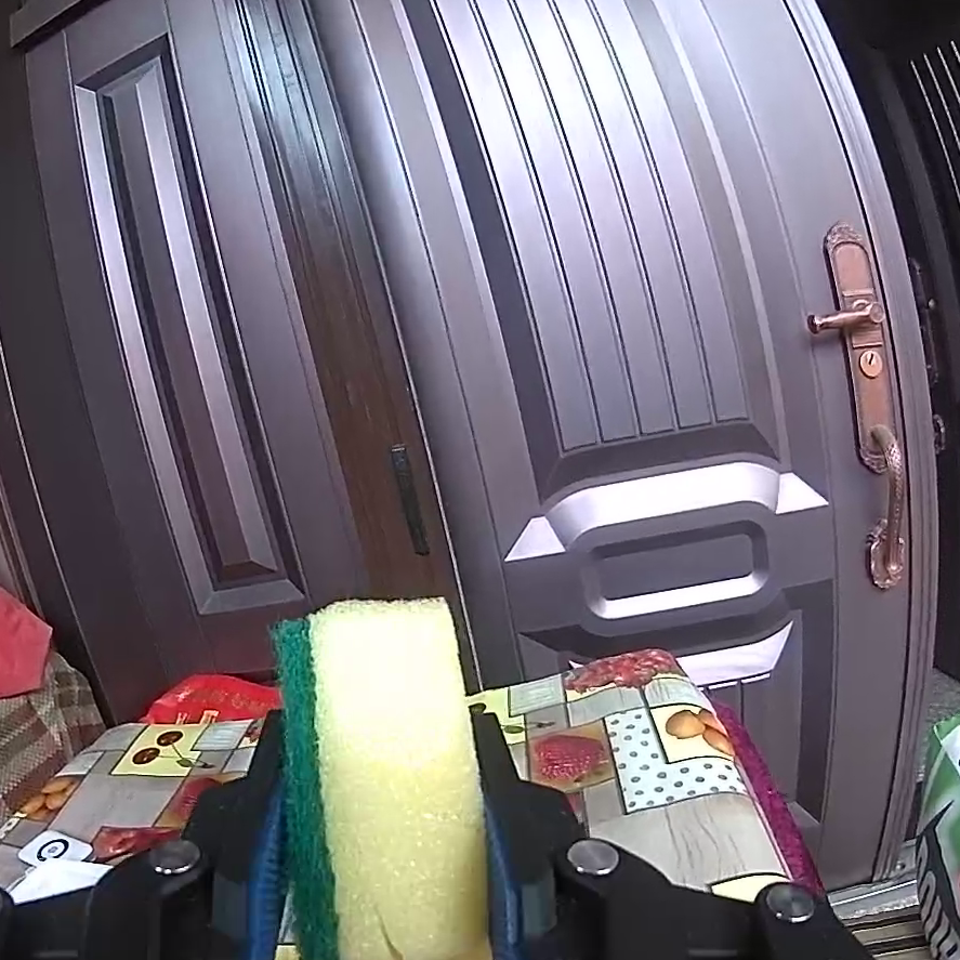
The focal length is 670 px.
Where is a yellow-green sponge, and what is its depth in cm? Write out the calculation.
Location: (402, 804)
Opposite edges: (319, 794), (476, 778)
Apparent size = √((476 - 319)² + (794 - 778)²) = 158 px
Actual size ≈ 2.1 cm
Distance = focal length · actual size / apparent size = 670 · 2.1 / 158 = 8.9 cm
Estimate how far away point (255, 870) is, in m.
0.07
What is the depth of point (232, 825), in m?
0.08
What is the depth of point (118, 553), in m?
1.15
